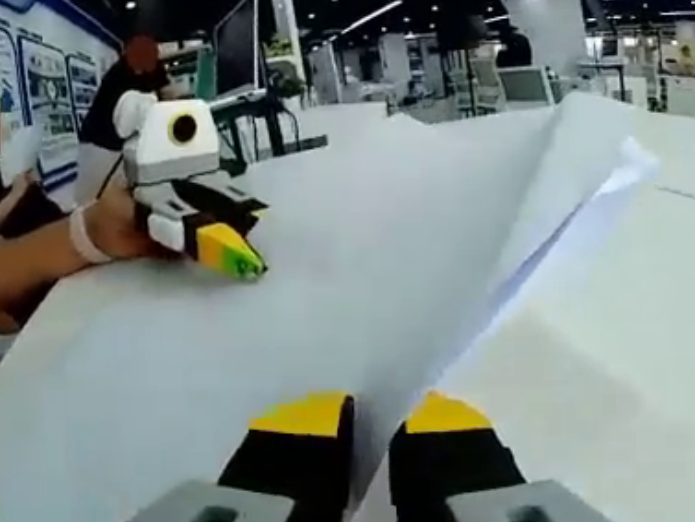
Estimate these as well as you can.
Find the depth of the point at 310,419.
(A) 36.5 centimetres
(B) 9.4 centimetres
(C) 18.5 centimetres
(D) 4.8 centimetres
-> (B)
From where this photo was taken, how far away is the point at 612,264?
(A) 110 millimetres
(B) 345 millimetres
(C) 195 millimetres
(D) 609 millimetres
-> (C)
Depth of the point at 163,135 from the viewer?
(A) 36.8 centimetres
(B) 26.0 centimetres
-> (B)
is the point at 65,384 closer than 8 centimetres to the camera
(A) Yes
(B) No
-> (B)
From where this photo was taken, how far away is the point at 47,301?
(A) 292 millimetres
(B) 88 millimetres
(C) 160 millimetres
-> (A)
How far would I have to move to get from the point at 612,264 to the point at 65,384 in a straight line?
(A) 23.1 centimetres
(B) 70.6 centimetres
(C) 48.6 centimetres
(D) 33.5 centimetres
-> (D)
